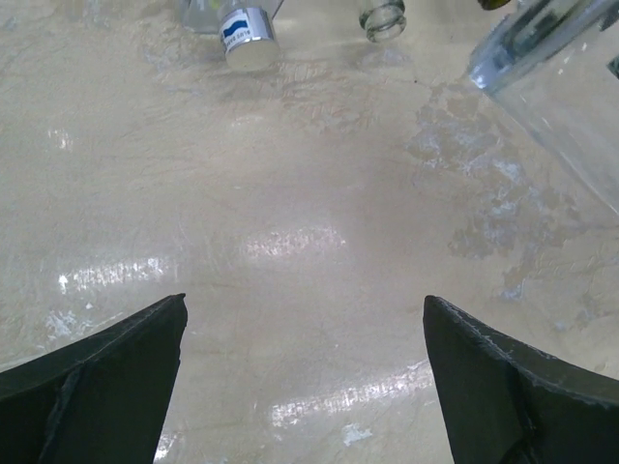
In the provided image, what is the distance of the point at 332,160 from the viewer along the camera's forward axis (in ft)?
1.020

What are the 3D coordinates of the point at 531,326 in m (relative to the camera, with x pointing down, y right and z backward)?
(0.074, 0.175, -0.318)

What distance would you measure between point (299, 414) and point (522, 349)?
21.5 centimetres

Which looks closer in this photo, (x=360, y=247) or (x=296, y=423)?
(x=296, y=423)

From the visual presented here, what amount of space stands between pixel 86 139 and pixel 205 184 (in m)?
0.083

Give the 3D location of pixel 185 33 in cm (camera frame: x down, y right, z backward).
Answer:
(-14.5, -9.1, -30.7)

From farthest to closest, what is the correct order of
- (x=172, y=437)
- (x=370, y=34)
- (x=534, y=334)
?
(x=534, y=334), (x=370, y=34), (x=172, y=437)

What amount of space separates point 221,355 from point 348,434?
102 mm

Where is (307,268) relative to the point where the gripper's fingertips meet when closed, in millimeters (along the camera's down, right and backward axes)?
(0, 0, -146)

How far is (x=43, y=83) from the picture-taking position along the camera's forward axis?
0.930 feet

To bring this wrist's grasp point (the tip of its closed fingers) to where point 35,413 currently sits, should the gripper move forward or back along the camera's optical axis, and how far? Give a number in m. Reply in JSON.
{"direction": "back", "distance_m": 0.077}

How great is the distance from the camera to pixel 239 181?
29.6cm

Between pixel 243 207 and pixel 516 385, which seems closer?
pixel 516 385

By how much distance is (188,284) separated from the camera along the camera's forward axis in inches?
10.98

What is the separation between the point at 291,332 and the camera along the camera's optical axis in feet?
0.936

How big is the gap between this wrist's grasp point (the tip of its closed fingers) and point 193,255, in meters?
0.154

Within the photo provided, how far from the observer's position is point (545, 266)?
12.94 inches

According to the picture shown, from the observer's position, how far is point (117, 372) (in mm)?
99

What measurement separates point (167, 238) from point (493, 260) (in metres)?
0.244

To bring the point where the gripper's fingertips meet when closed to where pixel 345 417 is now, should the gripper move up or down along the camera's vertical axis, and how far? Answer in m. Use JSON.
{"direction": "down", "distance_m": 0.101}

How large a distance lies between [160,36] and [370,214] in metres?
0.200

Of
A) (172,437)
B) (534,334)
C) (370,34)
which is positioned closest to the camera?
(172,437)

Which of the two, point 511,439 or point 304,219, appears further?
point 304,219

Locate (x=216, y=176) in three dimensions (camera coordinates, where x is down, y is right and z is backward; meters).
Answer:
(-0.039, -0.065, -0.294)

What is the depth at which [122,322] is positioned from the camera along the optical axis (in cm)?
11.7

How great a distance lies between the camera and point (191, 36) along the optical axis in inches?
12.09

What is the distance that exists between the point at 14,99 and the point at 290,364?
0.832 feet
